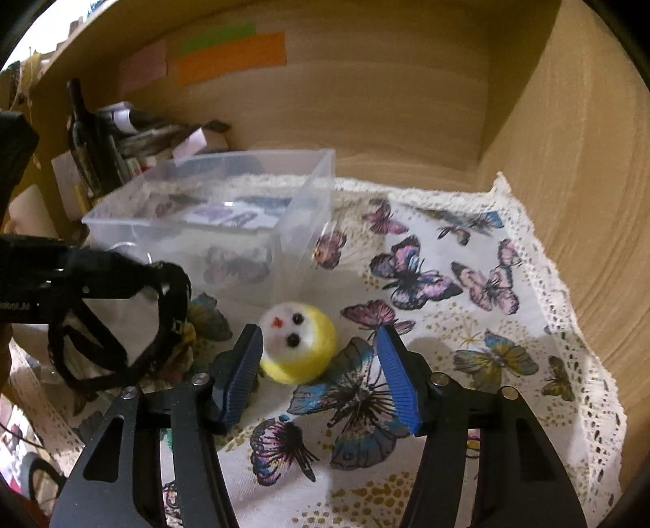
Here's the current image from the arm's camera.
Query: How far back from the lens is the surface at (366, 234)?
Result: ~23.6 centimeters
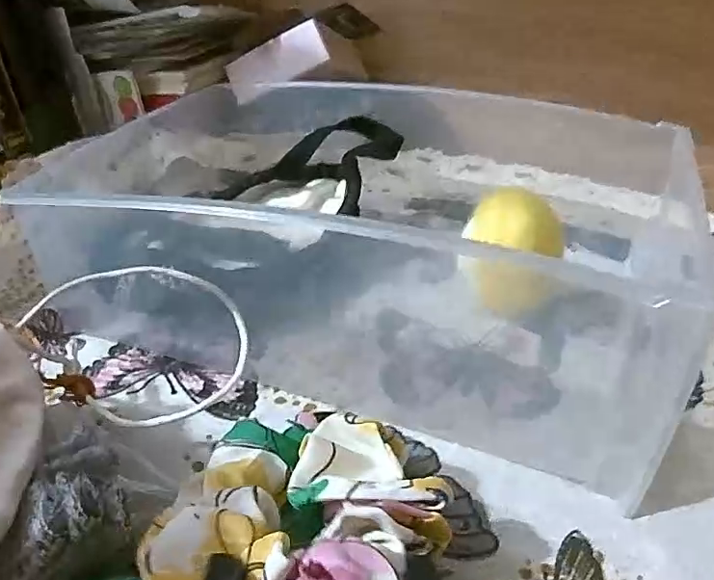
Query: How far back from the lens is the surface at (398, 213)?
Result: ~31.4 centimeters
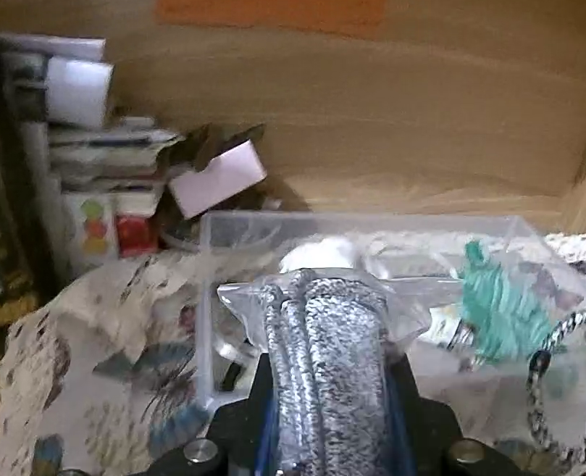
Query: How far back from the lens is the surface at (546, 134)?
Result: ~45.3 centimeters
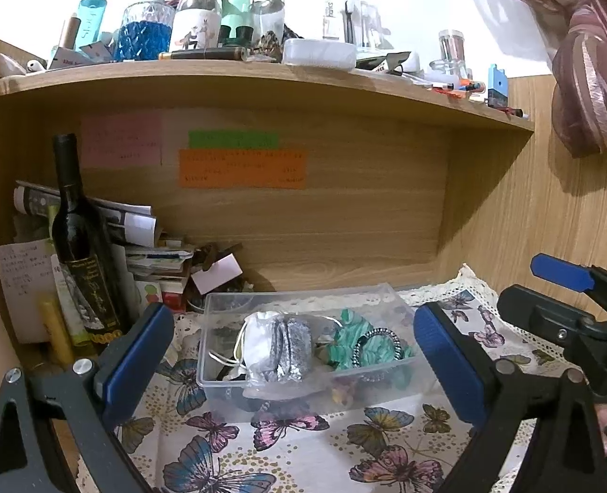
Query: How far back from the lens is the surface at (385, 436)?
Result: ~22.6 centimeters
